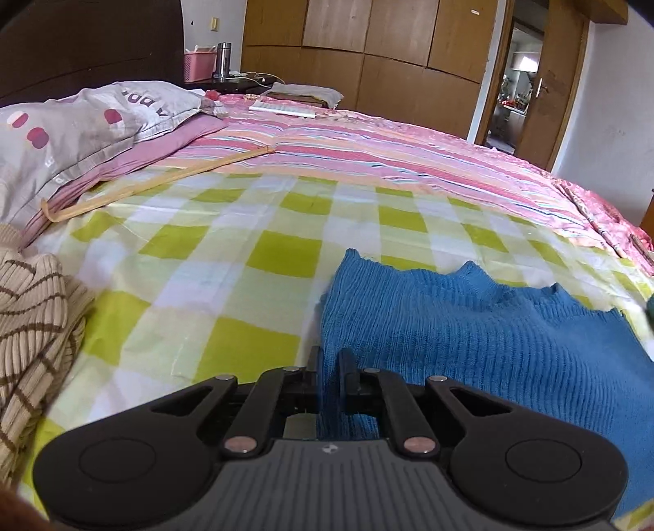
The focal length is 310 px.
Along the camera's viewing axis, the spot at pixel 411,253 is 11.6 in out.
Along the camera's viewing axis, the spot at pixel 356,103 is 72.7 in out.
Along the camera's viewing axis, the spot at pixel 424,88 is 67.3 in out.
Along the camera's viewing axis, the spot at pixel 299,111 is 34.7 in out.
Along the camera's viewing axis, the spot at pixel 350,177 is 18.2 in out.
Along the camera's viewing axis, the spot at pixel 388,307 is 7.5 in out.
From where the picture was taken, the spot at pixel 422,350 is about 6.6 in away.
